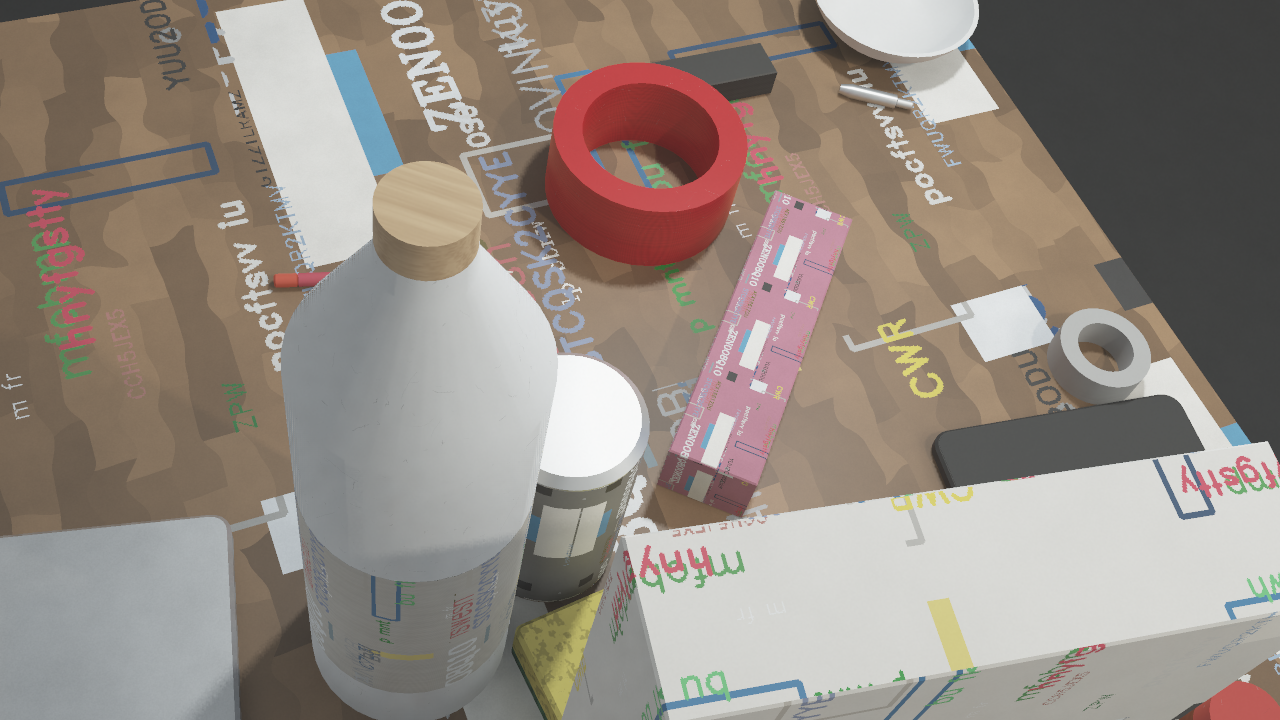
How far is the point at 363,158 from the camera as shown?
785 mm

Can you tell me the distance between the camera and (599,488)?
22.17 inches

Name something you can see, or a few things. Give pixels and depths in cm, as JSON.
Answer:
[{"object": "box", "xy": [755, 356], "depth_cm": 70.9}]

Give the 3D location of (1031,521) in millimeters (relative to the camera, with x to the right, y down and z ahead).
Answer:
(106, 44, 377)

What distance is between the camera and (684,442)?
2.215 ft

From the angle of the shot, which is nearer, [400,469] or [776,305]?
[400,469]

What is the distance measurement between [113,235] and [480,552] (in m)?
0.356

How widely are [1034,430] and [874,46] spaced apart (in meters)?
0.264

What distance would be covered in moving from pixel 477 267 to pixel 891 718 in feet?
0.555

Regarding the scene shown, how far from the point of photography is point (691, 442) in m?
0.676

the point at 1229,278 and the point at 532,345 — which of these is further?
the point at 1229,278

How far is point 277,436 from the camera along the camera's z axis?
684 mm

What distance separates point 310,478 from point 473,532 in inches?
2.23

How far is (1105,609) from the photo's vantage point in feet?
1.201

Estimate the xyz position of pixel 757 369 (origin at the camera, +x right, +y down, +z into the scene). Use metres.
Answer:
(0.059, 0.005, 0.705)

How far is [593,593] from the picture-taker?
0.638 meters

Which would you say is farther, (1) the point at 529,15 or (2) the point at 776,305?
(1) the point at 529,15

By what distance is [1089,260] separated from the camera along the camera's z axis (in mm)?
827
